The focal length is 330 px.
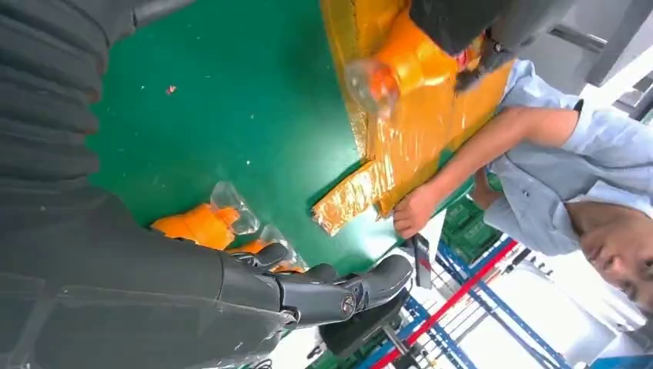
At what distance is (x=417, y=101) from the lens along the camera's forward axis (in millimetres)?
448

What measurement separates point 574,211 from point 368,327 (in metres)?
0.585

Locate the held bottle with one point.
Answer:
(393,62)

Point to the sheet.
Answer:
(415,130)

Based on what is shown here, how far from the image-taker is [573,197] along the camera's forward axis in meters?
0.715

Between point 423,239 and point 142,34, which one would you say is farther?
point 423,239

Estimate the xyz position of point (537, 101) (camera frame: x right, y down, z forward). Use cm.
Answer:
(47.9, -19.4, 75.3)

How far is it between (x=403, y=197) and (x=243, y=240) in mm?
330

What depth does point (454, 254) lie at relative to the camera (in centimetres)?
215.2

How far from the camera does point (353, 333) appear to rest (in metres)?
0.945

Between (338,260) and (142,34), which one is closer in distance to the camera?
(142,34)

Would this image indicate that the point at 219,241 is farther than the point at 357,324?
No

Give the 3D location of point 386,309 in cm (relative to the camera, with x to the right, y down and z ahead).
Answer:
(16.6, 34.5, 93.3)

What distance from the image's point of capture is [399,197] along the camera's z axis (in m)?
0.625

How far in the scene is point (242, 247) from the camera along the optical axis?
431mm

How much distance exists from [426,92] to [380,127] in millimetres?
80

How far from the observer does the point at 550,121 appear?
0.628 meters

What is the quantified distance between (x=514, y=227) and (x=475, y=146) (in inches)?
15.39

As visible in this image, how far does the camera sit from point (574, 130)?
0.623 metres
